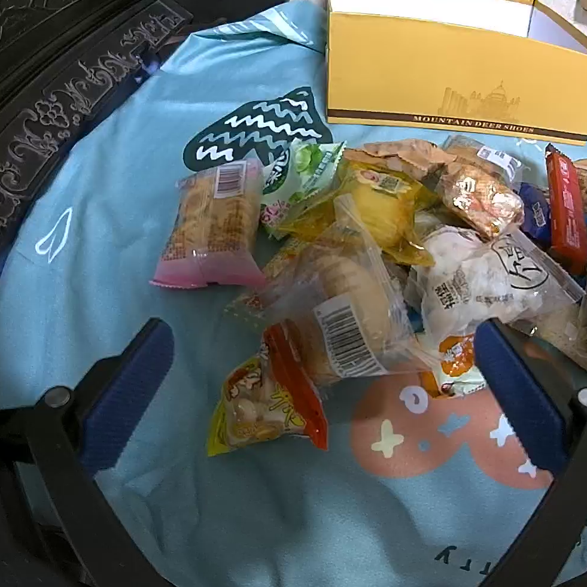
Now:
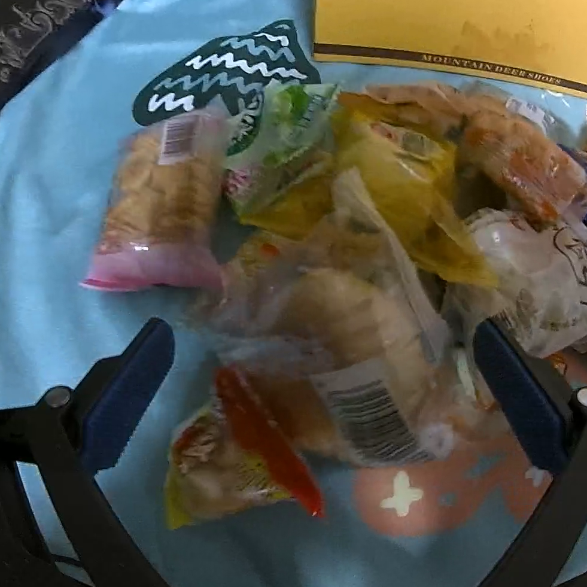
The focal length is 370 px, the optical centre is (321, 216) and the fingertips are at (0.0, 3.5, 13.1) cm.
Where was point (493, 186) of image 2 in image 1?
[451, 212]
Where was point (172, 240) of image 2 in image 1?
[223, 251]
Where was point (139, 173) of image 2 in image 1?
[198, 204]
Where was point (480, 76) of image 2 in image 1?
[462, 130]
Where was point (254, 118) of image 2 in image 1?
[282, 167]
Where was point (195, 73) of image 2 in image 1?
[233, 131]
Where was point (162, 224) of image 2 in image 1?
[216, 239]
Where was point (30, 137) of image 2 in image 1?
[98, 173]
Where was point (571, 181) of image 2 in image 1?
[508, 205]
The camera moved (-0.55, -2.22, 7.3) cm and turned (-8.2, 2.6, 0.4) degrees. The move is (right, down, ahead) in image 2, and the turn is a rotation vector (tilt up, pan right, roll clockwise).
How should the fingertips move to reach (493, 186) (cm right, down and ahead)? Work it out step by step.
Match in image 1: (451, 212)
Lens distortion: too large to triangulate
Depth by eye: about 15.2 cm
Right of the camera: about 7.7 cm
Down from the camera: about -1.4 cm
From the fingertips = (right, down, depth) - fingertips = (7.7, -1.4, 15.2) - (0.0, 3.5, 13.1) = (7.7, -4.9, 2.1) cm
Between the fingers? no
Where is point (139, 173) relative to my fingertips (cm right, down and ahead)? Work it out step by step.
Match in image 1: (198, 204)
Lens distortion: too large to triangulate
Depth by eye: about 17.3 cm
Right of the camera: about -9.4 cm
Down from the camera: about -2.2 cm
From the fingertips = (right, down, depth) - fingertips = (-9.4, -2.2, 17.3) - (0.0, 3.5, 13.1) = (-9.4, -5.7, 4.2) cm
Between the fingers? no
